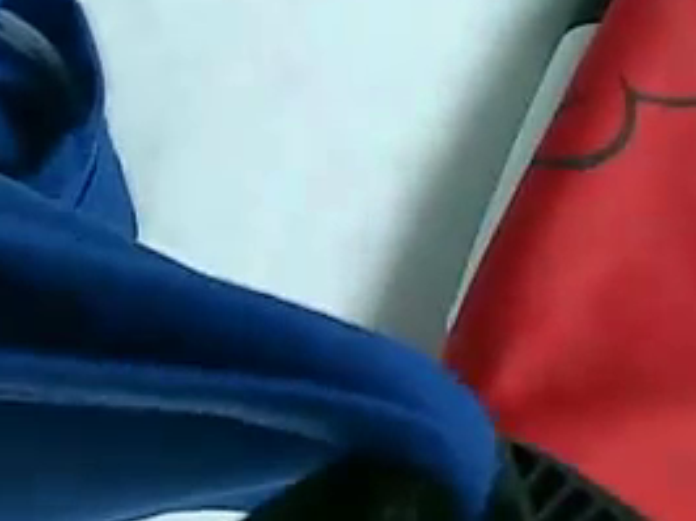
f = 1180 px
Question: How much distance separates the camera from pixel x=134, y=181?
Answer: 23.6 centimetres.

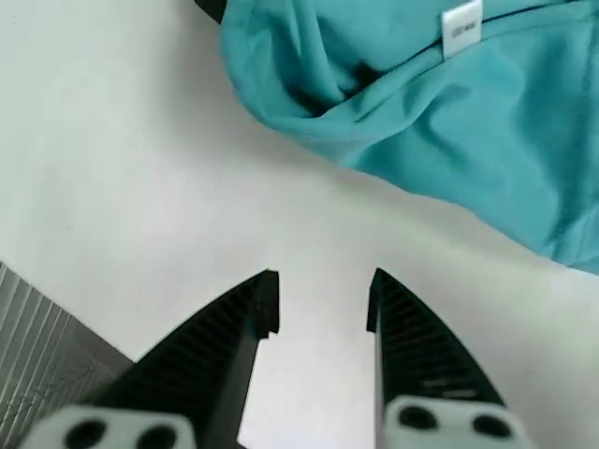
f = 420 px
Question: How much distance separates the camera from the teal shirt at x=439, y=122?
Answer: 14.1 centimetres.

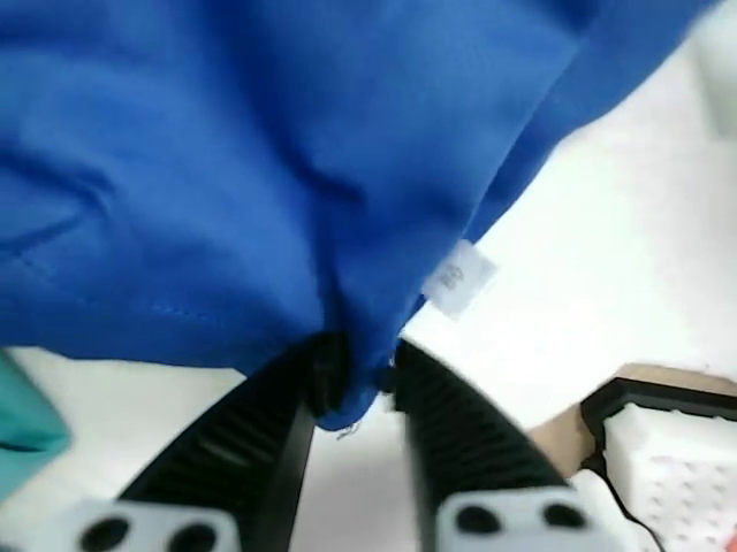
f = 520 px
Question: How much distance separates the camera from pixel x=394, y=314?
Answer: 12.5 centimetres.

